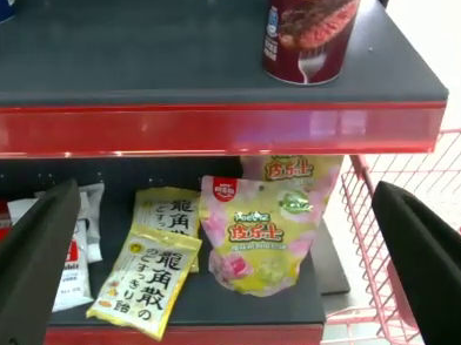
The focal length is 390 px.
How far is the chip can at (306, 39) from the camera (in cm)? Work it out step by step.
Physical span ≈ 5.9 cm
Opposite edges: (265, 39), (348, 39)
Apparent span = 348 - 265 = 83 px
Distance = focal length × physical span / apparent span = 390 × 5.9 / 83 = 27.7 cm
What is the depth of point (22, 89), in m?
0.294
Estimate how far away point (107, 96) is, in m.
0.288
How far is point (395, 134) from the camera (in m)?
0.302
